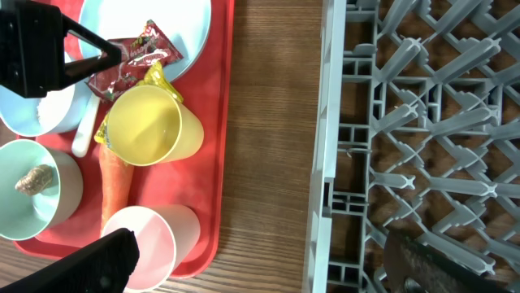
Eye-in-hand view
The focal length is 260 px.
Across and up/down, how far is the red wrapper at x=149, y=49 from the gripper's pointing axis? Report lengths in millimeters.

128 mm to the left, then 46 mm up

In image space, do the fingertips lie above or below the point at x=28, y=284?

above

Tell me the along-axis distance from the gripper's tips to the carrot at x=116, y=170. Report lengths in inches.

7.5 in

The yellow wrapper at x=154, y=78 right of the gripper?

no

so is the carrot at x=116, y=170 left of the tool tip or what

yes

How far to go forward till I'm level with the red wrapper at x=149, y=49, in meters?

0.252 m

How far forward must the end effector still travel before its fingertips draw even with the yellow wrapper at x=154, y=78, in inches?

8.8 in

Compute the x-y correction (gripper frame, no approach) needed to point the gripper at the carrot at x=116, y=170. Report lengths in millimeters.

163 mm to the left, then 80 mm down

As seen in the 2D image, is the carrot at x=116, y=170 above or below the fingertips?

above

